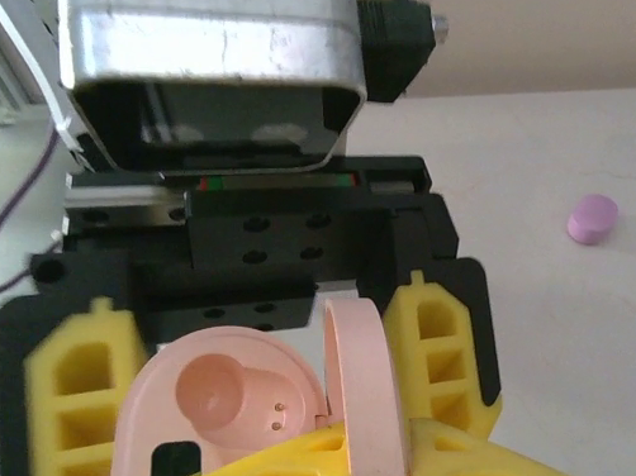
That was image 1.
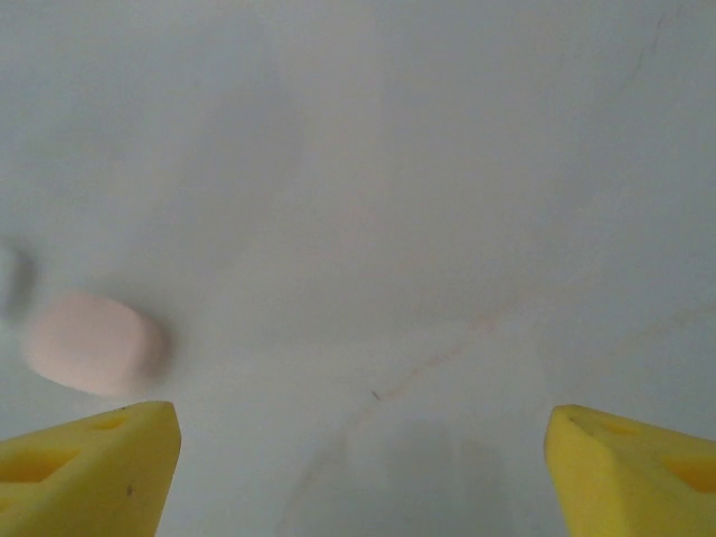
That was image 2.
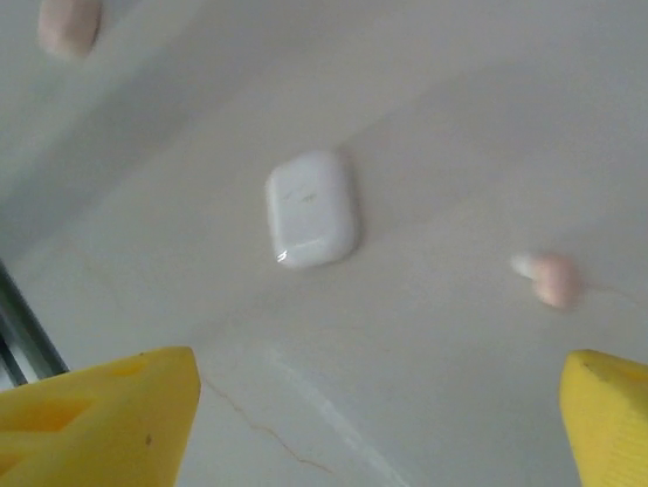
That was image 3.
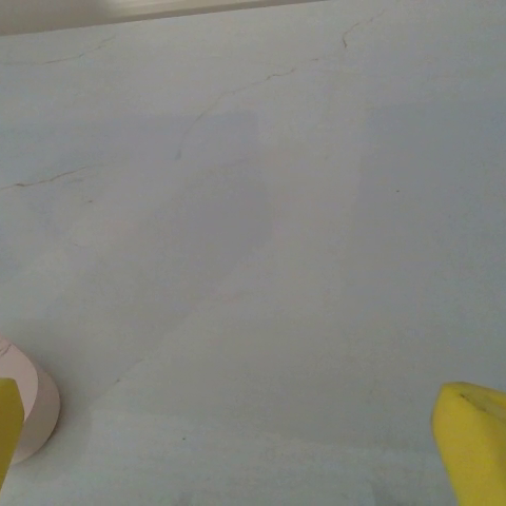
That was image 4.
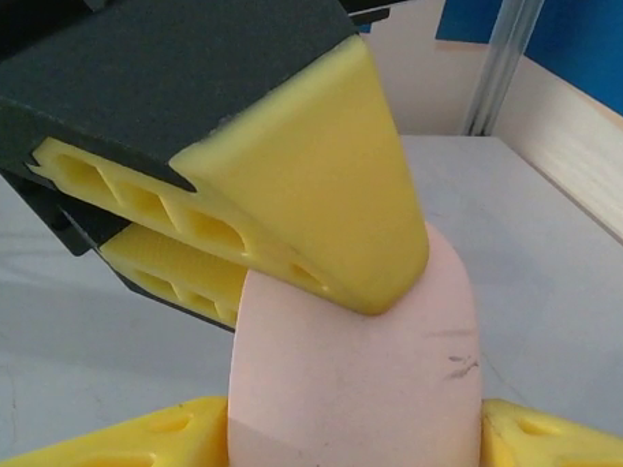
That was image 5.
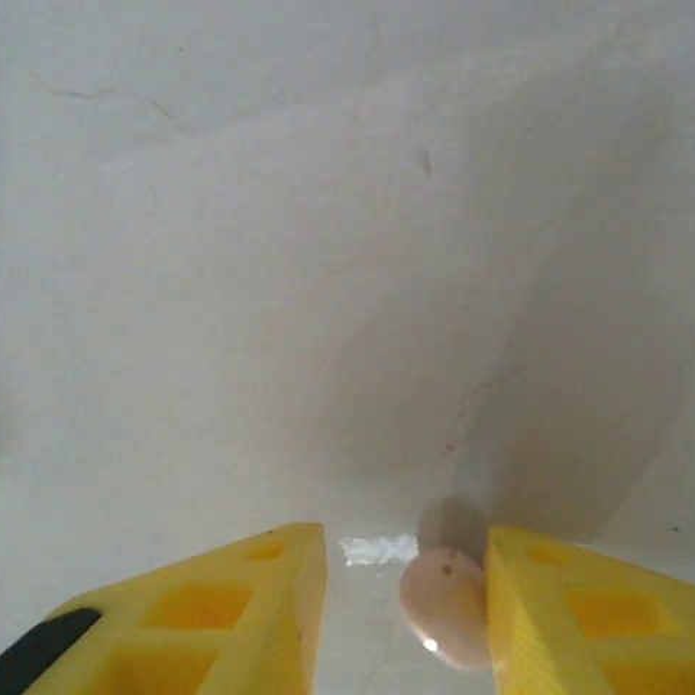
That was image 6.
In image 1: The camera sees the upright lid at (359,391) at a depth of 7.5 cm.
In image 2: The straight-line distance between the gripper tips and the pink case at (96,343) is 15.0 cm.
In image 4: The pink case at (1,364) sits 11.4 cm from the gripper's fingertips.
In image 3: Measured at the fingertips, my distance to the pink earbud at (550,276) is 12.2 cm.
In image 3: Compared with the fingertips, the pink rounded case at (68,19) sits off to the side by 24.0 cm to the left.
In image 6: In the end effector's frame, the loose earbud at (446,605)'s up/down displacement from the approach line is 0.6 cm down.
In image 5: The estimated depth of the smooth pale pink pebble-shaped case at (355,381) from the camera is 7.9 cm.
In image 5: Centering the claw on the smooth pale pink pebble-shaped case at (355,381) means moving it 0.0 cm to the right and 1.7 cm up.
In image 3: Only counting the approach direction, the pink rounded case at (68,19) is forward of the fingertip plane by 30.8 cm.
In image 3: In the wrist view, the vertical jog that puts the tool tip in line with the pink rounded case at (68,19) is 4.3 cm up.
